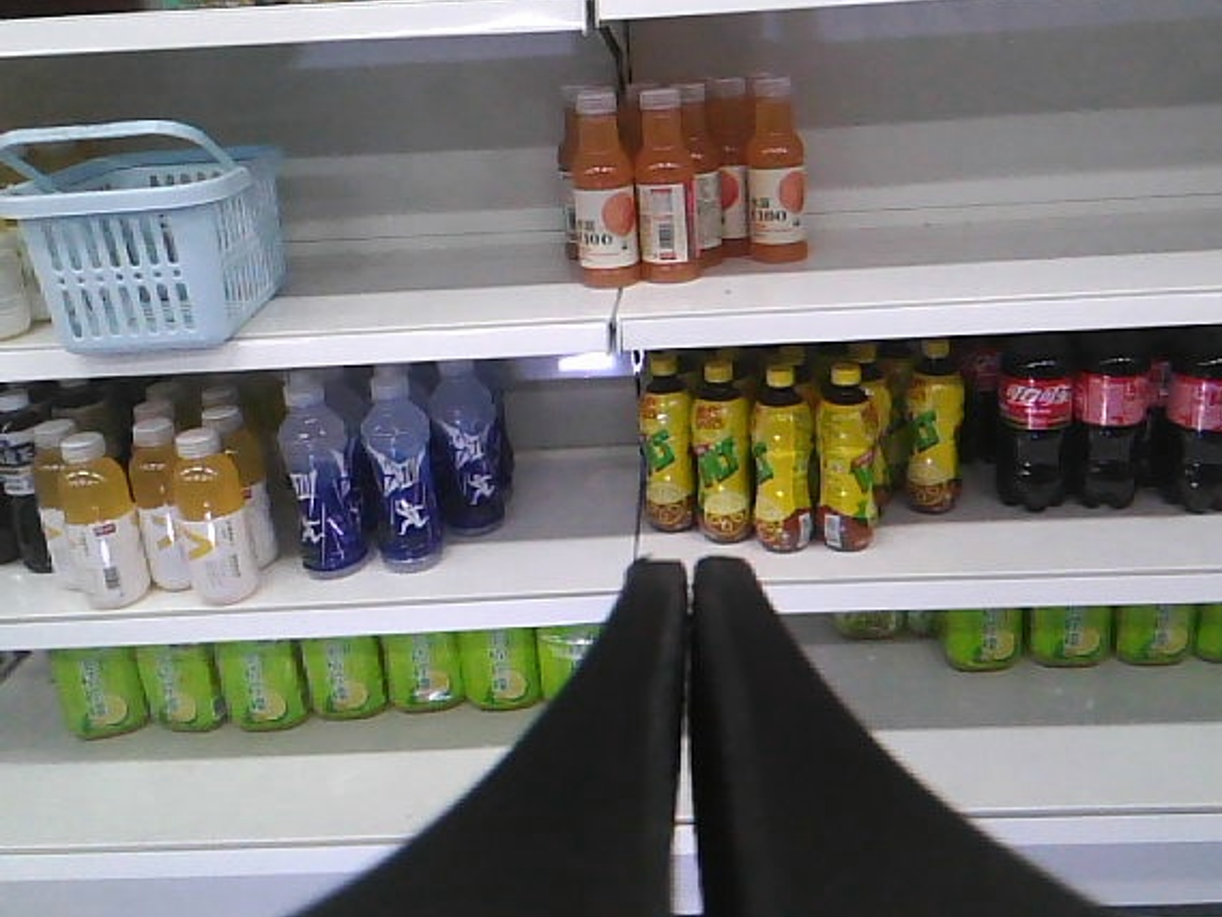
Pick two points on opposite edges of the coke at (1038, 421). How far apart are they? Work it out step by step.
Physical size ≈ 7.5 cm
Edges: (1000, 420), (1071, 422)
Size in the image = √((1071 - 1000)² + (422 - 420)²) = 71 px
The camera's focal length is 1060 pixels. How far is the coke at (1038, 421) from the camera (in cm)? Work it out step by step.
Distance = focal length · physical size / size in the image = 1060 · 7.5 / 71 = 112.0 cm
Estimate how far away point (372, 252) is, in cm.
131.5
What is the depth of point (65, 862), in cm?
114.7
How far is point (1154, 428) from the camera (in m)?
1.202
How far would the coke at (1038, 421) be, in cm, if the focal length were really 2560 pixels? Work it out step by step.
Distance = focal length · physical size / size in the image = 2560 · 7.5 / 71 = 270.4 cm
